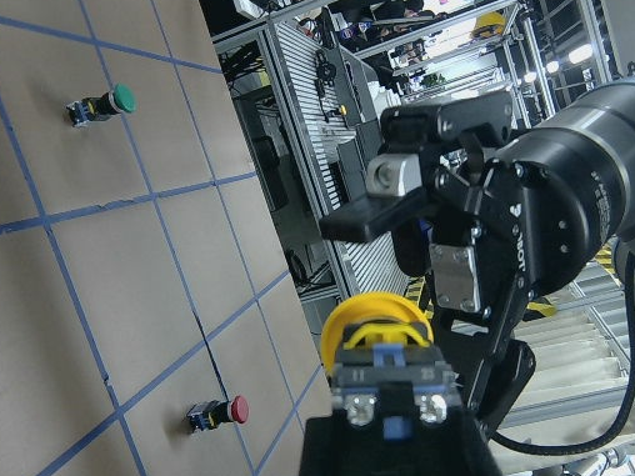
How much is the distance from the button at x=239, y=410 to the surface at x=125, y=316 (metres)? 0.201
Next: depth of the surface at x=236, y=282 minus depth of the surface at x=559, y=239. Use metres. 0.828
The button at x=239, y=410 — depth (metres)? 0.806
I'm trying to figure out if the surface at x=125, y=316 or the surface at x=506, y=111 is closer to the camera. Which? surface at x=506, y=111
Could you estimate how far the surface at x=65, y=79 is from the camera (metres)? 0.778
